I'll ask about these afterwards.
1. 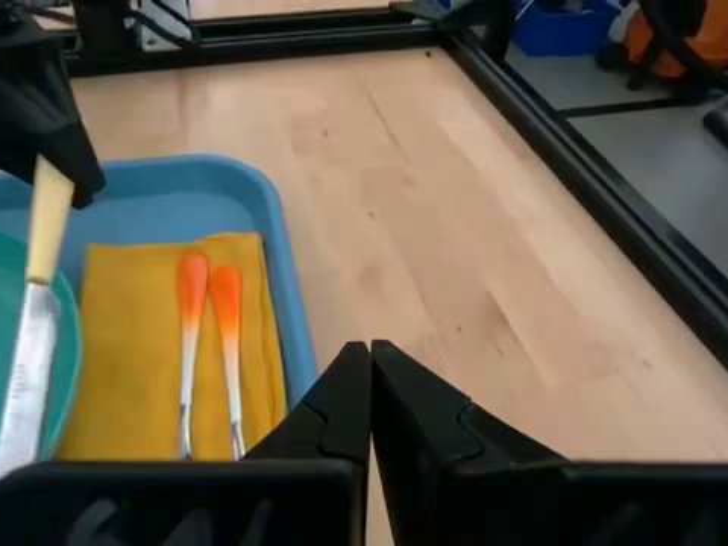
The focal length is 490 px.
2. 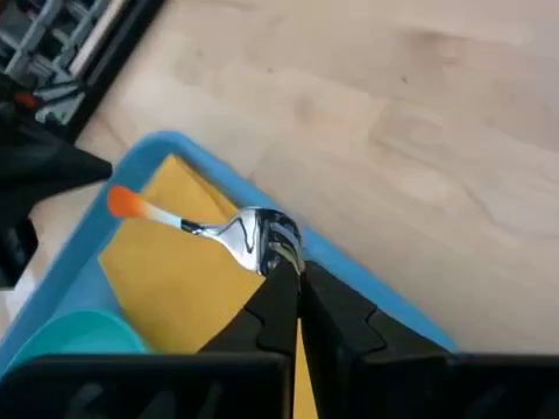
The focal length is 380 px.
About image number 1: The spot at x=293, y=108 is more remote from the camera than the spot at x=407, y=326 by 153 mm.
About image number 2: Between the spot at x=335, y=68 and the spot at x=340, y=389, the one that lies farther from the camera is the spot at x=335, y=68.
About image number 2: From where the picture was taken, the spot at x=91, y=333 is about 277 mm away.
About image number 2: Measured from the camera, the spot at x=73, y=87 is 464 mm away.
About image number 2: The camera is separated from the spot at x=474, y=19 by 222 mm.
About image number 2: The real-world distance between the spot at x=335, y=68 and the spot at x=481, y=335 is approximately 192 mm.
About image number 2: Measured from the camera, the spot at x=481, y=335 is 164 mm away.
